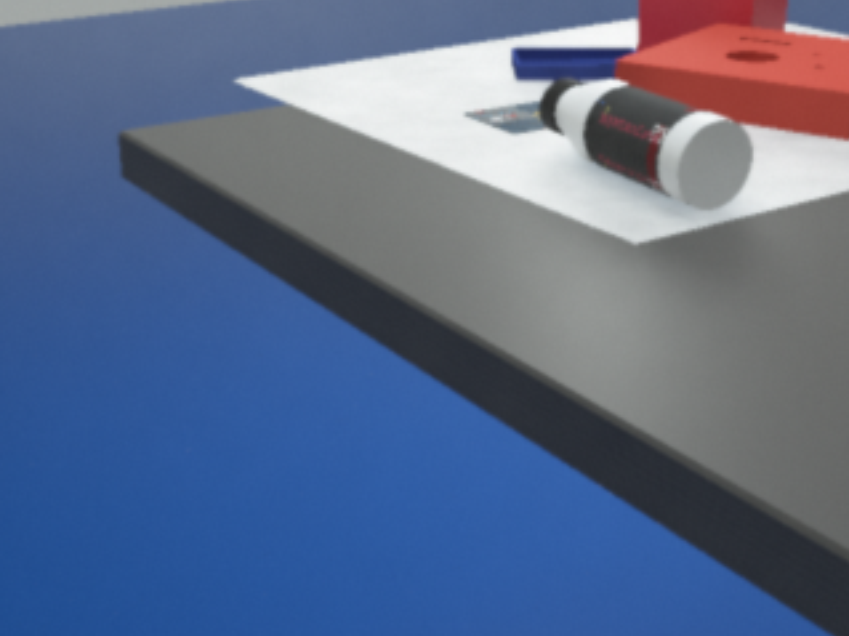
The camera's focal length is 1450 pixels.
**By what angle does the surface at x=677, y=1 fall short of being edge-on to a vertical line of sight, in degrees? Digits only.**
0

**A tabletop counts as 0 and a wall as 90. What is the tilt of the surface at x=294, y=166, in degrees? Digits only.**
0

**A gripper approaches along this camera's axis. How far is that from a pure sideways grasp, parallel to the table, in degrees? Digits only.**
22

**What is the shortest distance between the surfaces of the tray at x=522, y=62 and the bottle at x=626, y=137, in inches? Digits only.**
5.7

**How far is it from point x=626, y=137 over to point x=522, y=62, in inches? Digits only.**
11.2

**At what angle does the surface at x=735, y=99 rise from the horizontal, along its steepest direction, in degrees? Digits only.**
90

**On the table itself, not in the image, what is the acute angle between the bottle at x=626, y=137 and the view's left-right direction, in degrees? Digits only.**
62

